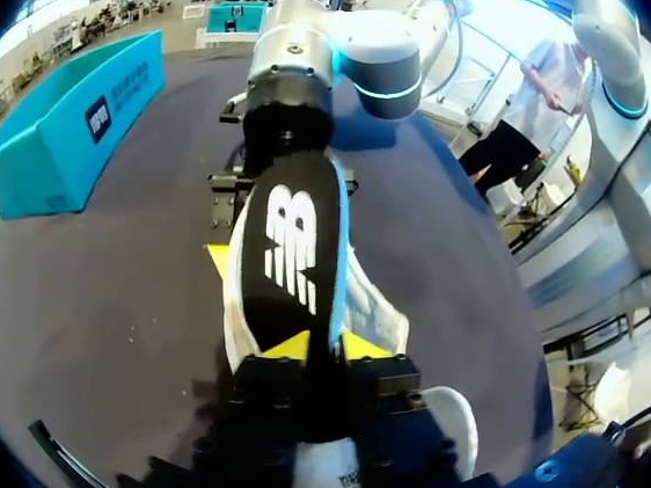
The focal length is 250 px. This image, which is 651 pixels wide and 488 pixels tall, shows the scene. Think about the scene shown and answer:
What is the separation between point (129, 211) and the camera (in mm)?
217

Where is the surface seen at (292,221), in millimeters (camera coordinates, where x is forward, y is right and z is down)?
(121, -16, -11)

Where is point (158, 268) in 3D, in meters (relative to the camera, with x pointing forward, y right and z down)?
(0.199, -0.164, 0.025)

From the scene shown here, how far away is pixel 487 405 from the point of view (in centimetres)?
19.7

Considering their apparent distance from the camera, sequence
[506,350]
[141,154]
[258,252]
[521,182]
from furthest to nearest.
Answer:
1. [521,182]
2. [141,154]
3. [506,350]
4. [258,252]

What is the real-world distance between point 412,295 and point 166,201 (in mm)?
299

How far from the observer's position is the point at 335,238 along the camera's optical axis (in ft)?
0.37

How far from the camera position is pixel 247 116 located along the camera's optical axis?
148mm

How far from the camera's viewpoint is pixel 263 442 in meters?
0.05

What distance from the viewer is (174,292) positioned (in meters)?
0.19

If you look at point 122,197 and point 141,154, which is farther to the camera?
point 141,154

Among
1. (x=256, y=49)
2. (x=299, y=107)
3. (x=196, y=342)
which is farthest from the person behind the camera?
(x=256, y=49)

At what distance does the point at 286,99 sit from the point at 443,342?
0.886 ft

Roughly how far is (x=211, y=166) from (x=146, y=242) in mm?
128

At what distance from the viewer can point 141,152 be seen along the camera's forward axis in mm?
264

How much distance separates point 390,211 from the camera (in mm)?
308

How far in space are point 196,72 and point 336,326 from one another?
627 millimetres

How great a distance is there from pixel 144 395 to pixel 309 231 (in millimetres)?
205

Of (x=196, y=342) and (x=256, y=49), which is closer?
(x=196, y=342)

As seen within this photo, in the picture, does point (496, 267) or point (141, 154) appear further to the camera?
point (496, 267)

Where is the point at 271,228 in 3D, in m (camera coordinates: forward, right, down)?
(0.123, -0.027, -0.008)

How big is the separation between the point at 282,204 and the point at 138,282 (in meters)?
0.18

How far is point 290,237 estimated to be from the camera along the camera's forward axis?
119 millimetres
